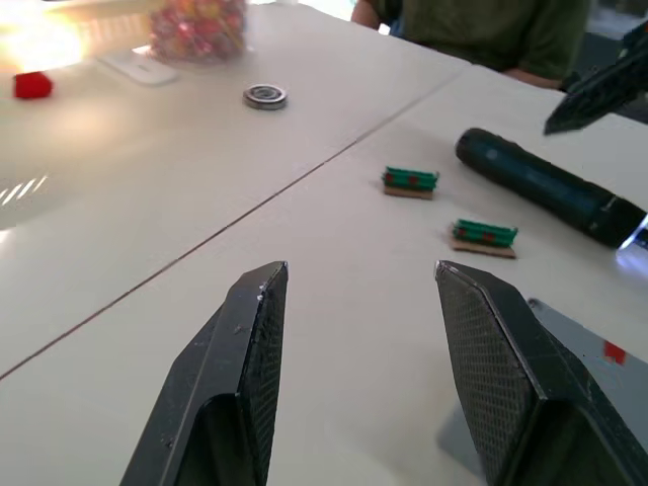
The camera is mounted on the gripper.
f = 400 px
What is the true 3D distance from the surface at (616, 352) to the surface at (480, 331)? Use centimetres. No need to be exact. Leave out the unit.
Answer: 17
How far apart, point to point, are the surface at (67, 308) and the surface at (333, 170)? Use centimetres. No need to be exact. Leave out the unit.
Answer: 23
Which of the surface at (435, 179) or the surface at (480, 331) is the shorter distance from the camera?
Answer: surface at (480, 331)
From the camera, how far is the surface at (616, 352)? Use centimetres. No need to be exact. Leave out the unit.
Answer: 19
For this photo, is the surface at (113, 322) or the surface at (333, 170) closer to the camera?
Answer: surface at (113, 322)
